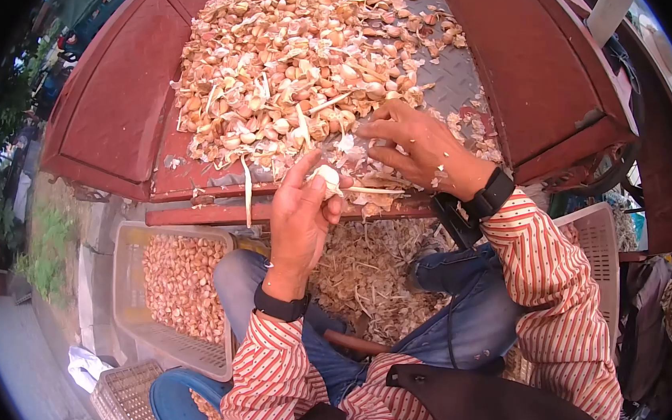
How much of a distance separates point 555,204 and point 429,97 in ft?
2.493

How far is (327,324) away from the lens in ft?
1.911

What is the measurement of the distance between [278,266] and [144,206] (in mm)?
1167

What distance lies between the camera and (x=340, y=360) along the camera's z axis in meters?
0.376

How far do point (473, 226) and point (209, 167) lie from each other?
38.6cm

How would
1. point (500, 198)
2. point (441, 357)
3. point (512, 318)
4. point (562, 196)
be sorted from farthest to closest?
1. point (562, 196)
2. point (441, 357)
3. point (512, 318)
4. point (500, 198)

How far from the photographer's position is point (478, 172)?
20.5 cm

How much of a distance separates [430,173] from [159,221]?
43.5 cm

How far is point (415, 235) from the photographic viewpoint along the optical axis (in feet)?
2.174

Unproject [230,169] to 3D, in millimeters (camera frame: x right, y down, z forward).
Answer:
(-164, -64, 353)

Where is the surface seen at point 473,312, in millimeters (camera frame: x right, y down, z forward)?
(199, 147, 290)

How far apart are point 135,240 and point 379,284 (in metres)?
0.894

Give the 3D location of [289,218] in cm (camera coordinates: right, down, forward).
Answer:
(-4.6, 0.8, 24.2)

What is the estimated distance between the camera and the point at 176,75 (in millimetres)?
399

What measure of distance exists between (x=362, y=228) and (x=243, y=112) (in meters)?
0.430

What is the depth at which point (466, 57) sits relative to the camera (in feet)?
1.176

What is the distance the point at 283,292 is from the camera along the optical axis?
24.8 cm

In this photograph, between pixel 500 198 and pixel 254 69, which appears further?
pixel 254 69

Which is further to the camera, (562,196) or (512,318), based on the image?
(562,196)

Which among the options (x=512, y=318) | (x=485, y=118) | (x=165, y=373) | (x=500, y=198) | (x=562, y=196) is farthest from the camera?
(x=562, y=196)

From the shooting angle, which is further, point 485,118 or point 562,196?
point 562,196

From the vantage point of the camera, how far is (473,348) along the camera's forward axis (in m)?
0.270

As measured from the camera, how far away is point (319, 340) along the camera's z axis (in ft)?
1.341
